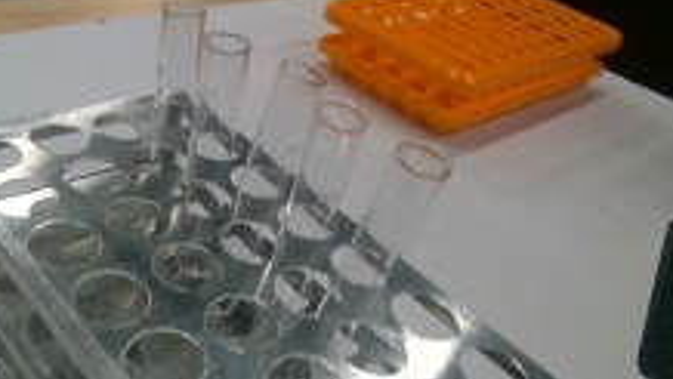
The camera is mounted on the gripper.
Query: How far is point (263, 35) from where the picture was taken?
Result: Close to 52.4 cm.
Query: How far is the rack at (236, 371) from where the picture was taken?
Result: Close to 15.2 cm.
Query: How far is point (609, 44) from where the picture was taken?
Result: Close to 57.0 cm.
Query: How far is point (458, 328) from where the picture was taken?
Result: Close to 19.0 cm.
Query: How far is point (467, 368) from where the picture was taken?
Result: Close to 18.3 cm.
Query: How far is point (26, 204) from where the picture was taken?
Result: Close to 18.0 cm.
